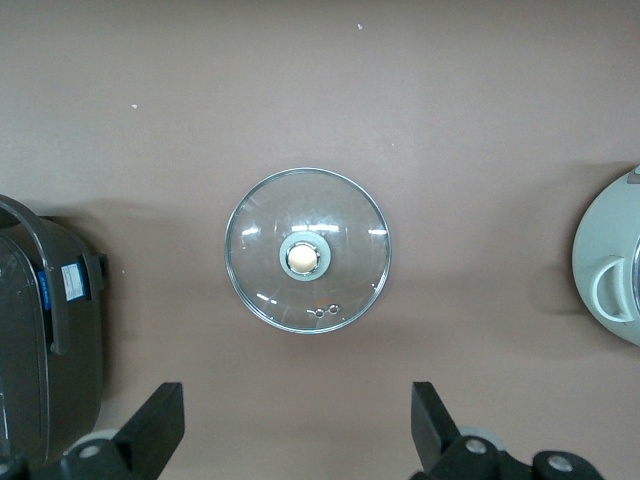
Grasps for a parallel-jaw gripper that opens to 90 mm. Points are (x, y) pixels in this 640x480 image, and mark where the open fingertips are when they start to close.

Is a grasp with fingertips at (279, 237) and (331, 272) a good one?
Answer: Yes

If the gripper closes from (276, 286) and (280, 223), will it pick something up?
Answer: No

